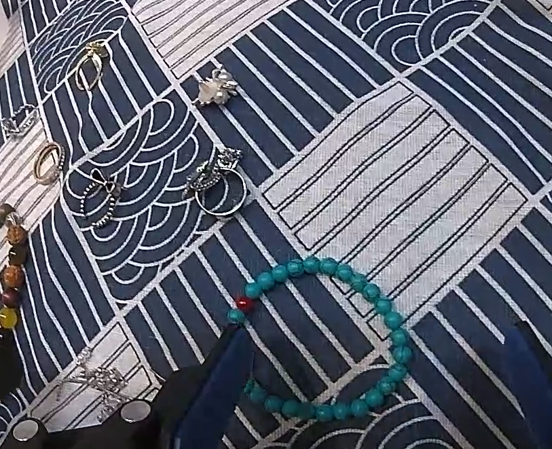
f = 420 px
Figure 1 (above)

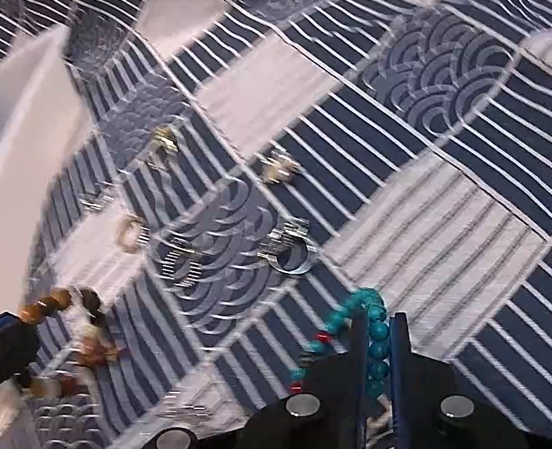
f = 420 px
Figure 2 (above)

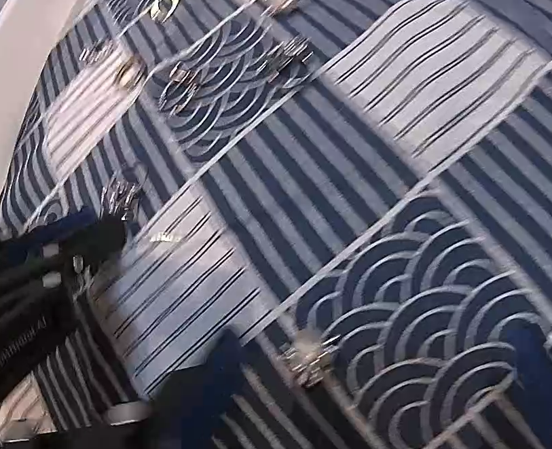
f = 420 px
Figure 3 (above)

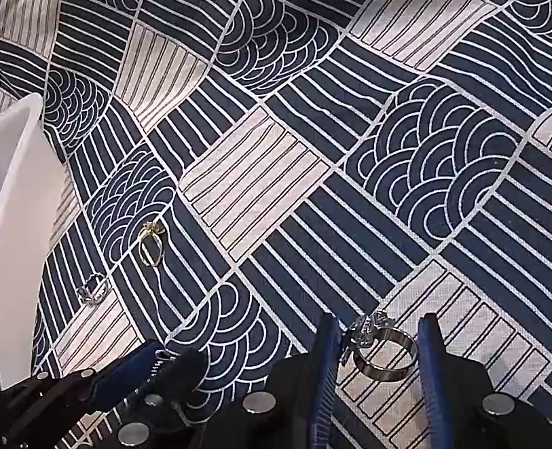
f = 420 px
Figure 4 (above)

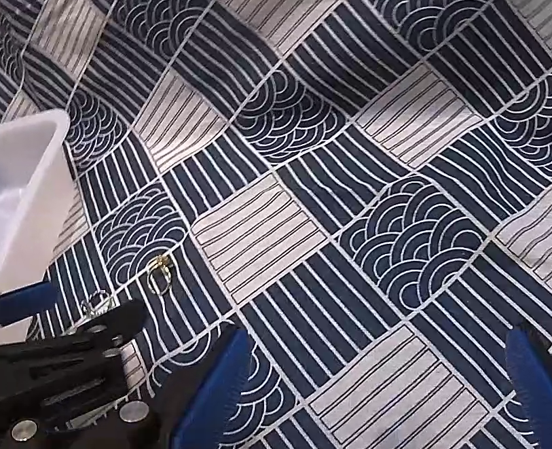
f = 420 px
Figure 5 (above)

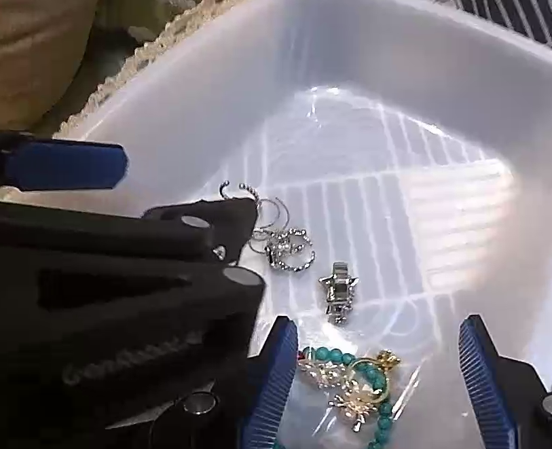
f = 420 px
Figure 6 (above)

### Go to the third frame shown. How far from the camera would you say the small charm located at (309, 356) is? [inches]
about 5.7 in

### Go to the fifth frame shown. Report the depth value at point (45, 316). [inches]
about 11.7 in

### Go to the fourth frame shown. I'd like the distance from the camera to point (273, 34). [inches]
about 10.5 in

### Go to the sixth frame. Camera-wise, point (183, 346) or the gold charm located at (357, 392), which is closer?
point (183, 346)

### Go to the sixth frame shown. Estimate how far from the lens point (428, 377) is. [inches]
about 6.5 in

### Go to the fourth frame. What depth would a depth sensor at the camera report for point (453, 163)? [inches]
about 7.5 in

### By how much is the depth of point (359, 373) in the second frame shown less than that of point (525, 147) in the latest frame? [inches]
4.3 in

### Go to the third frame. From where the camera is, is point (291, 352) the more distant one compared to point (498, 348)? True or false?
true

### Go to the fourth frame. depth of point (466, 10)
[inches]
about 8.6 in

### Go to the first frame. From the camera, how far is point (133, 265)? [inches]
about 6.5 in

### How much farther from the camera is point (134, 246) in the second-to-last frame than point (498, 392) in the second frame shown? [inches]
7.0 in

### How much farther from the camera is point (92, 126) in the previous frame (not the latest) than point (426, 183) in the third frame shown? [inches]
9.5 in

